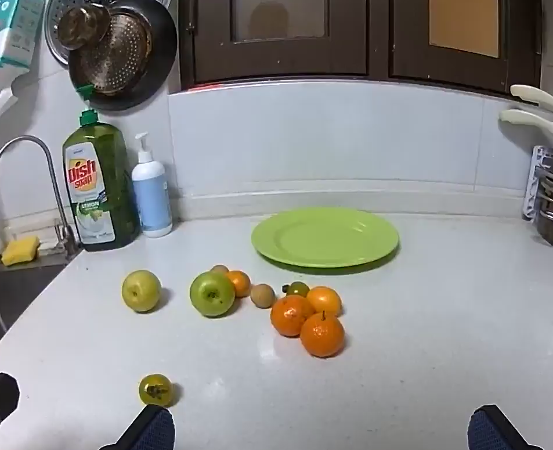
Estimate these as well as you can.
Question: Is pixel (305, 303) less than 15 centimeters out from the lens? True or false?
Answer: false

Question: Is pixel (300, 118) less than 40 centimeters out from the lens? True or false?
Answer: false

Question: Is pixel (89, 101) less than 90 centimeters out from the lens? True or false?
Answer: true

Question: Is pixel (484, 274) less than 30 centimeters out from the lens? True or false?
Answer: false

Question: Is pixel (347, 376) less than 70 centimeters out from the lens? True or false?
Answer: true

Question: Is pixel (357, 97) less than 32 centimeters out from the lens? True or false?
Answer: false

